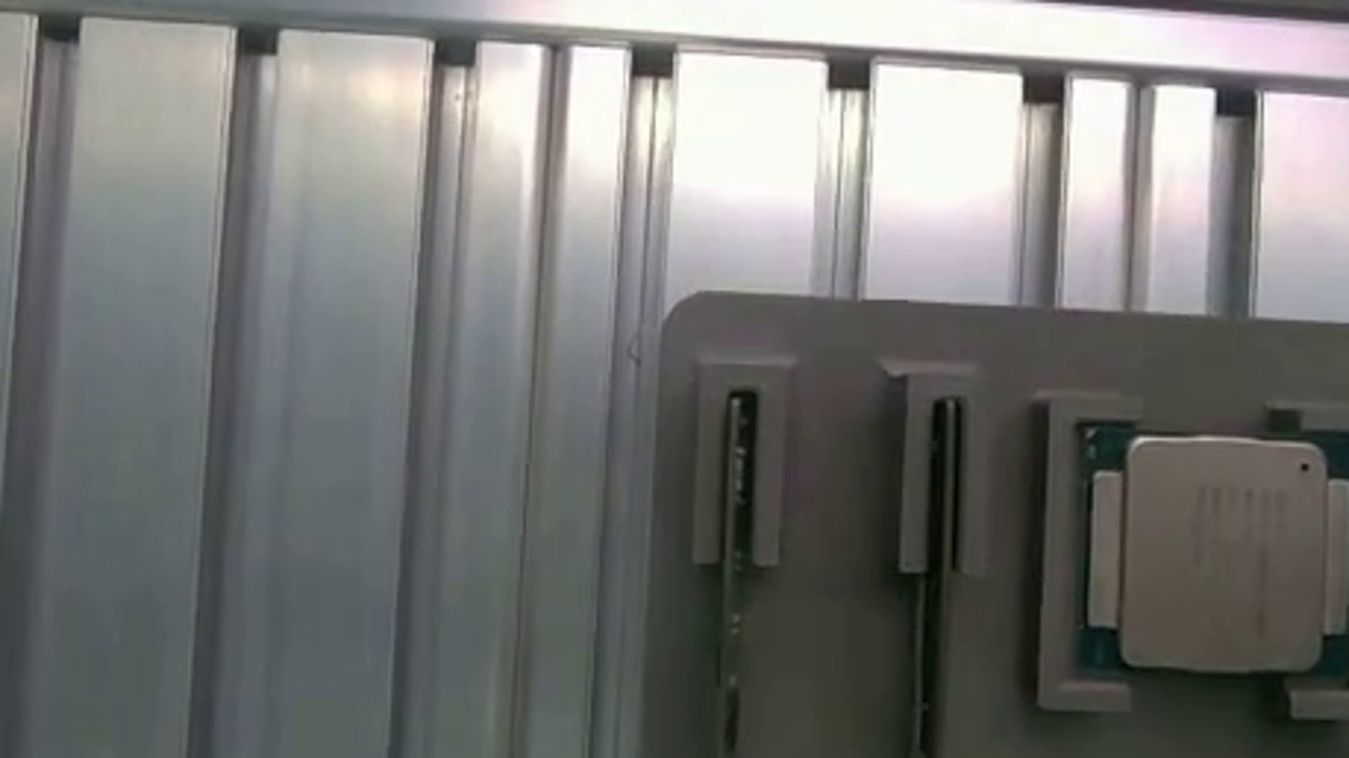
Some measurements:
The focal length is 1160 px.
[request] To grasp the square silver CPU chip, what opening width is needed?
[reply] 3.7cm
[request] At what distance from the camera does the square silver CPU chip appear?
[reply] 21.2cm
